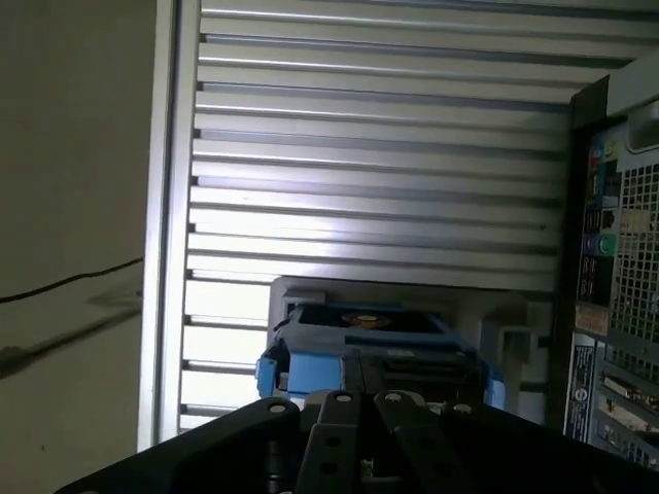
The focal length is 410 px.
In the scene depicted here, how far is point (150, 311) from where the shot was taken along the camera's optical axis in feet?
1.123

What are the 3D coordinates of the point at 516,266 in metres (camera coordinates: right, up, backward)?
(0.156, -0.012, -0.339)

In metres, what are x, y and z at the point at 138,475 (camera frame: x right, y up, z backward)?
(-0.038, -0.045, -0.080)

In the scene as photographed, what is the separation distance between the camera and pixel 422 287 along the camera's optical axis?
0.336m

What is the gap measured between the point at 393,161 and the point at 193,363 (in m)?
0.243

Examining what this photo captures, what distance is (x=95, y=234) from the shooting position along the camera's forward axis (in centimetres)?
110.5

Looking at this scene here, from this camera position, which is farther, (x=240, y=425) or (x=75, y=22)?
(x=75, y=22)

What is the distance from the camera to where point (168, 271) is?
0.346 metres

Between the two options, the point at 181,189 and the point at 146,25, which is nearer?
the point at 181,189

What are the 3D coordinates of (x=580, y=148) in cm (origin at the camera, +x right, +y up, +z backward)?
(20.0, 8.3, -32.2)

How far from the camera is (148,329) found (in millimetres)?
342

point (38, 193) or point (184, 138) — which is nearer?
point (184, 138)

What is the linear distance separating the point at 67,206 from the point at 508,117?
1165mm

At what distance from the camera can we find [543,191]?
337 mm

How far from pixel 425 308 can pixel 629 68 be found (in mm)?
215

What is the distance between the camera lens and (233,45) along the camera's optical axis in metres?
0.339

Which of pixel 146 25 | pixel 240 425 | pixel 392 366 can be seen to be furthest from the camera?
pixel 146 25

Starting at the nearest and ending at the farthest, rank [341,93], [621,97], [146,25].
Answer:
[621,97]
[341,93]
[146,25]

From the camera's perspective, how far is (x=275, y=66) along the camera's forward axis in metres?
0.340

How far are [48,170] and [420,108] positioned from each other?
3.791 feet

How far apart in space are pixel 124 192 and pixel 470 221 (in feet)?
3.381

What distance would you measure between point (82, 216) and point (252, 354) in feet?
3.265

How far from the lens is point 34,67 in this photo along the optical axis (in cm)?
110.9
